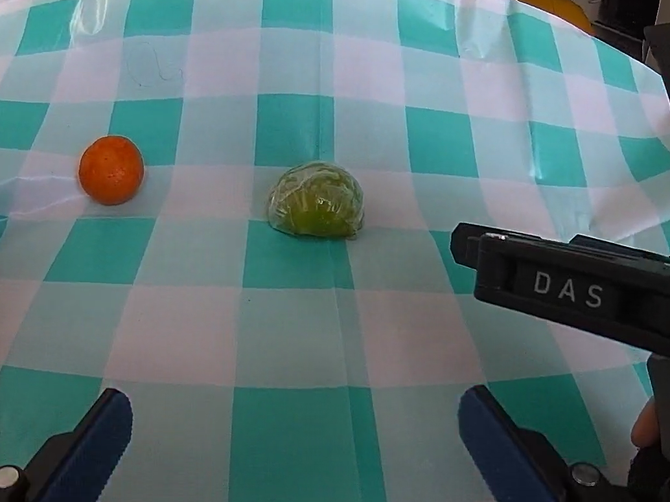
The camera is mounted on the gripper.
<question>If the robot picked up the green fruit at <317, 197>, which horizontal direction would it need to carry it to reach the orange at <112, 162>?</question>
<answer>Left.</answer>
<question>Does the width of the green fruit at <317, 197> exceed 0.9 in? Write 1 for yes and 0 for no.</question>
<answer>1</answer>
